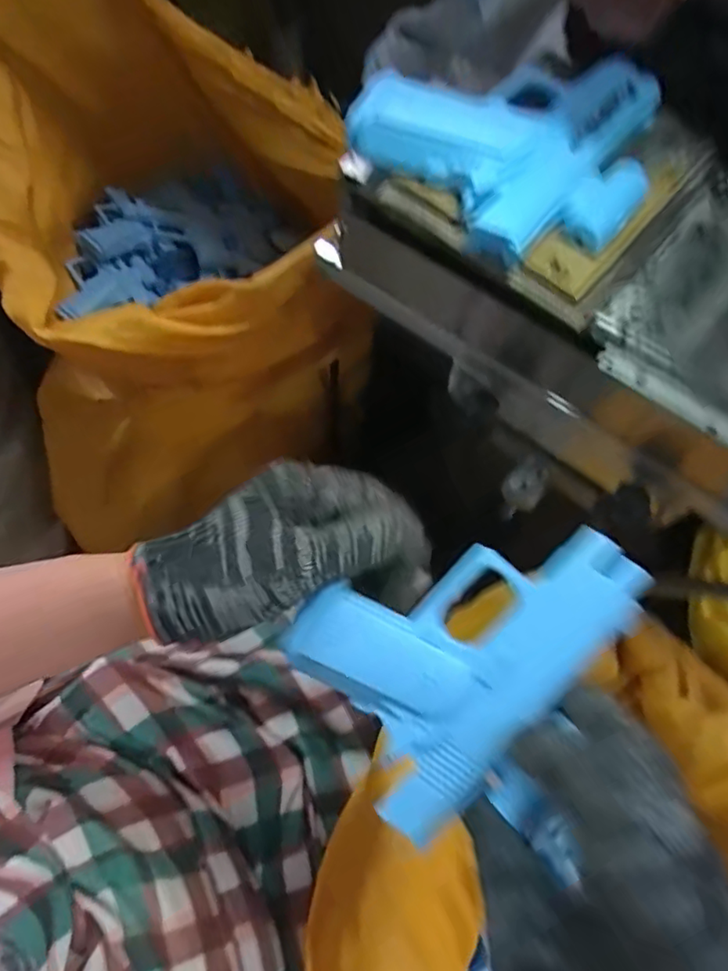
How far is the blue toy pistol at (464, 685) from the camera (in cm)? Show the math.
Opposite edges: (622, 550), (379, 817)
Real size ≈ 15.6 cm
Size in the image = √((622 − 379)² + (817 − 550)²) = 361 px
Focal length ≈ 590 px
Depth = focal length × real size / size in the image = 590 × 15.6 / 361 = 25.5 cm
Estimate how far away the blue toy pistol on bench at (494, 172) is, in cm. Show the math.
Opposite edges: (345, 119), (659, 106)
Real size ≈ 14.6 cm
Size in the image = √((659 − 345)² + (119 − 106)²) = 314 px
Depth = focal length × real size / size in the image = 590 × 14.6 / 314 = 27.4 cm
